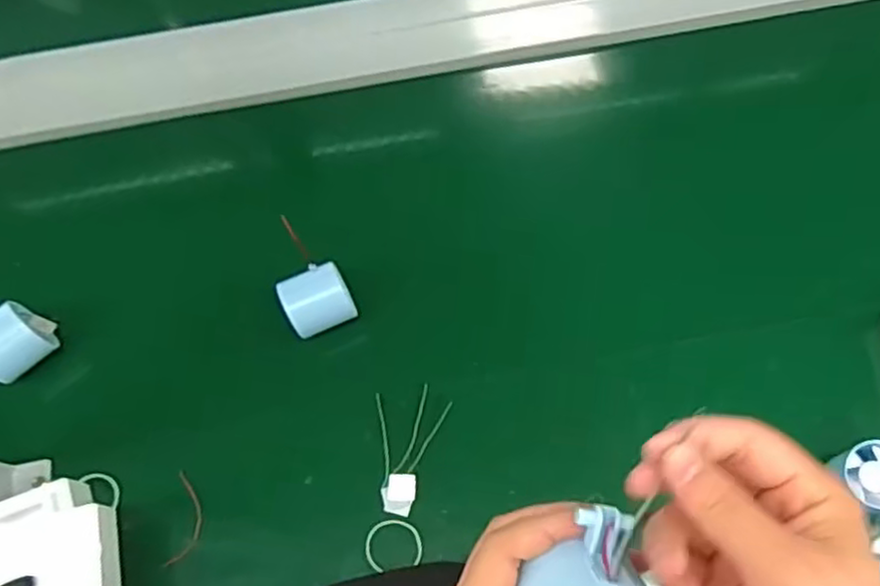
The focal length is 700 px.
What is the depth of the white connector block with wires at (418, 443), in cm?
59.2
